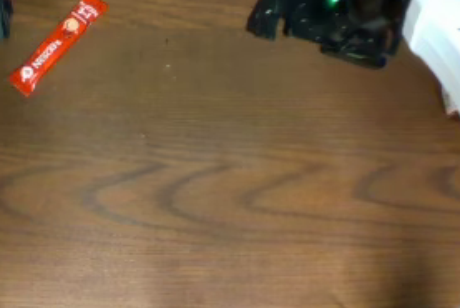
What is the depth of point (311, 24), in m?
0.730
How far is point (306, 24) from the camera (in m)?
0.728
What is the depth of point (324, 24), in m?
0.719
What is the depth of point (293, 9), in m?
0.726
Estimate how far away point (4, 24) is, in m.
0.722
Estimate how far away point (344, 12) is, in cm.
69.0
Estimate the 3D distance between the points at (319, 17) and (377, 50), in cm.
7.5
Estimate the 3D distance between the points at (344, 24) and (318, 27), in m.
0.040
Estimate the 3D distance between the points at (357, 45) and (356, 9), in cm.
8.1
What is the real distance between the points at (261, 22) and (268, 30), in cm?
1.1
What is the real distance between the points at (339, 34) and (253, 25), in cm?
10.9
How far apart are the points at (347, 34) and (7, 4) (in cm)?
34.1
